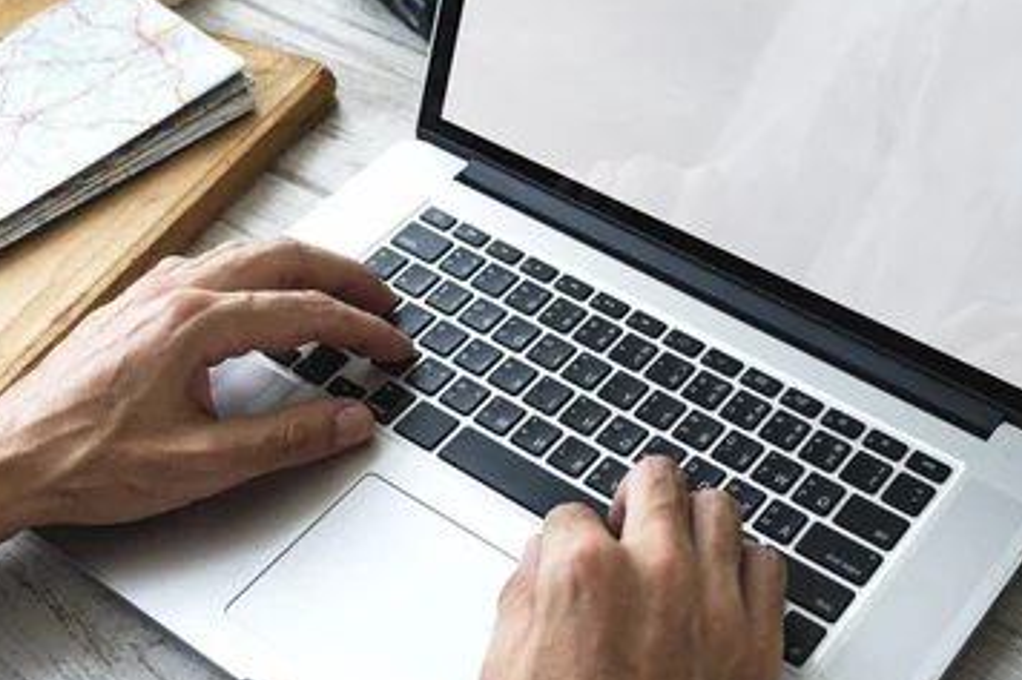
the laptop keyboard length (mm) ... 259
